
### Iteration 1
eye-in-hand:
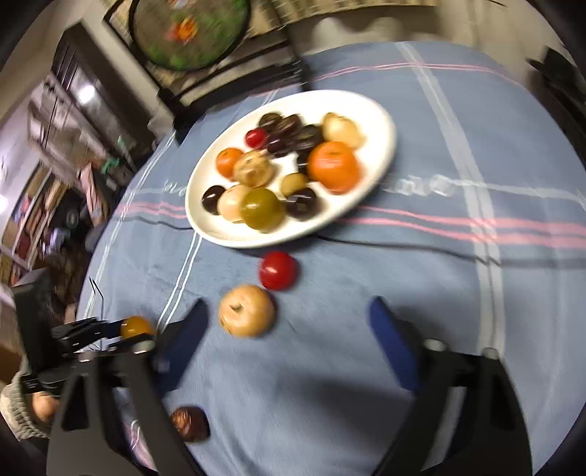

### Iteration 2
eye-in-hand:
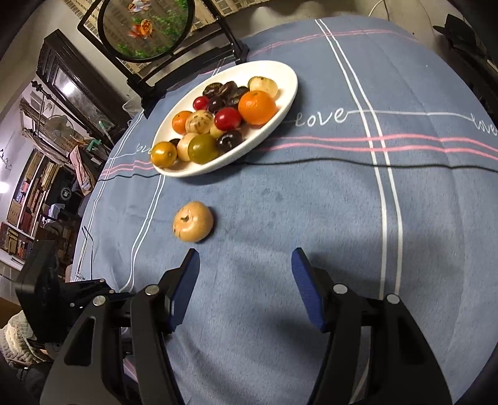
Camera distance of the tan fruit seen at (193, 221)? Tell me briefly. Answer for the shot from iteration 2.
About 18.8 cm from the camera.
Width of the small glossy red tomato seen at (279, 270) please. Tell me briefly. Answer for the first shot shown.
Probably around 3.3 cm.
